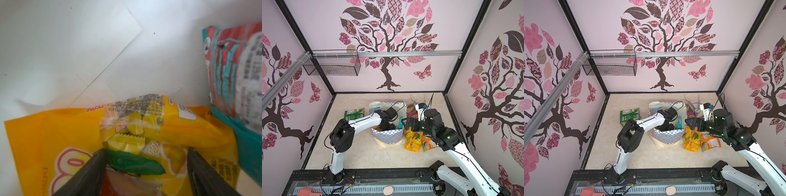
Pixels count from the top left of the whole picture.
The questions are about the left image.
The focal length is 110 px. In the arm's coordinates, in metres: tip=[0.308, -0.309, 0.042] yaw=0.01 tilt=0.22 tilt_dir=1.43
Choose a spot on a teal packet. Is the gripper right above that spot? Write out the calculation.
Teal packet: at (259, 85)
Going straight down, the gripper lands at: (144, 156)
Gap right in the image ≈ 0.057 m
Gap up in the image ≈ 0.062 m
Image right, in the arm's axes = (cos(yaw), sin(yaw)) = (cos(0.01), sin(0.01)) = (1.000, 0.010)
Image up, in the arm's axes = (-sin(yaw), cos(yaw)) = (-0.010, 1.000)
Move = gap right · image right + gap up · image up = 0.057 · (1.000, 0.010) + 0.062 · (-0.010, 1.000) = (0.056, 0.063) m
New position = tip + move = (0.308, -0.309) + (0.056, 0.063) = (0.364, -0.246) m
Distance to move = √(0.056² + 0.063²) = 0.084 m
Lined up (within 0.02 m)? 0.084 ≥ 0.02, so no
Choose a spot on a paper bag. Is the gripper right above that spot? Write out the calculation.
Paper bag: at (54, 50)
Going straight down, the gripper lands at: (144, 156)
Gap right in the image ≈ -0.078 m
Gap up in the image ≈ 0.082 m
Image right, in the arm's axes = (cos(yaw), sin(yaw)) = (cos(0.01), sin(0.01)) = (1.000, 0.010)
Image up, in the arm's axes = (-sin(yaw), cos(yaw)) = (-0.010, 1.000)
Move = gap right · image right + gap up · image up = -0.078 · (1.000, 0.010) + 0.082 · (-0.010, 1.000) = (-0.079, 0.081) m
New position = tip + move = (0.308, -0.309) + (-0.079, 0.081) = (0.229, -0.228) m
Distance to move = √((-0.079)² + 0.081²) = 0.113 m
Lined up (within 0.02 m)? 0.113 ≥ 0.02, so no
